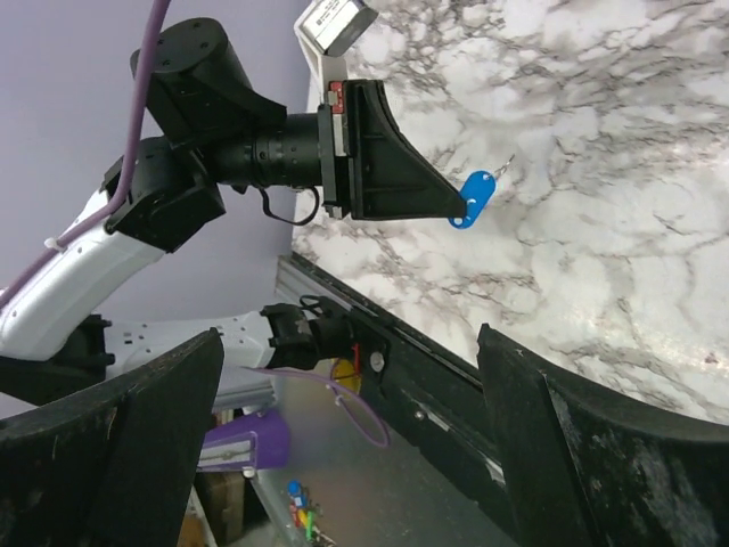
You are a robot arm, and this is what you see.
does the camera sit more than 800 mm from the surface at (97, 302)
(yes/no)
No.
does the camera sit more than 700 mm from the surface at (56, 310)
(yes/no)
No.
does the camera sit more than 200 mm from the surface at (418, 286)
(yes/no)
Yes.
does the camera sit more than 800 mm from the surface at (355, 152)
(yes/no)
No.
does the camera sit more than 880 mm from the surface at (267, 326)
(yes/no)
No.
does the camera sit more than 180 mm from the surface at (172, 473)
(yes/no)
No.
